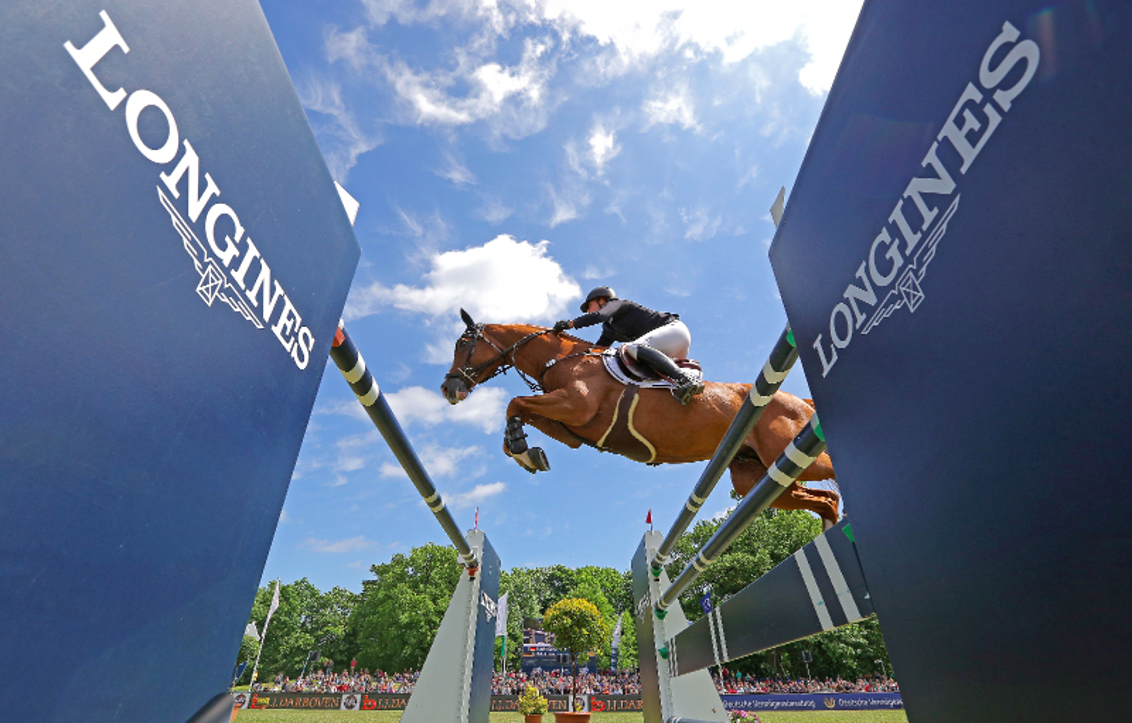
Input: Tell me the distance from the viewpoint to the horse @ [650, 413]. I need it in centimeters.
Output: approximately 363.7 cm
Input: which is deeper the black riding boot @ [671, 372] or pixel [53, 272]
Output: the black riding boot @ [671, 372]
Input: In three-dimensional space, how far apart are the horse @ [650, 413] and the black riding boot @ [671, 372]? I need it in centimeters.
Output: approximately 27.3 cm
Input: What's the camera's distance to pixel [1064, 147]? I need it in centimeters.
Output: approximately 172.4 cm
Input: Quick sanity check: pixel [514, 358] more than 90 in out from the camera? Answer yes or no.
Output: yes
